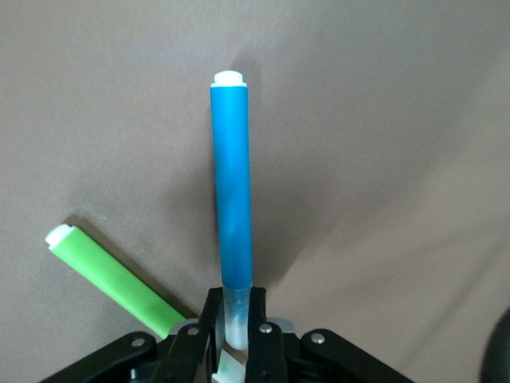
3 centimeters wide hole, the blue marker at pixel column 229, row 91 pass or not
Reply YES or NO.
YES
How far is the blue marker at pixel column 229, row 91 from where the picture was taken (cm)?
Along the camera's viewing axis, the blue marker at pixel column 229, row 91 is 12.1 centimeters out.
